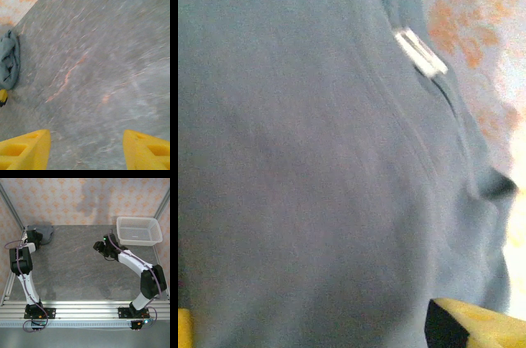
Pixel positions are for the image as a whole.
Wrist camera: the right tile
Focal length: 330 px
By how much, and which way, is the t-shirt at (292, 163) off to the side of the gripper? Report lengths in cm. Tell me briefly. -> Approximately 0.5 cm left.
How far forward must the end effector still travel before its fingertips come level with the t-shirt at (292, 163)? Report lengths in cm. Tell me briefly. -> Approx. 2.3 cm.
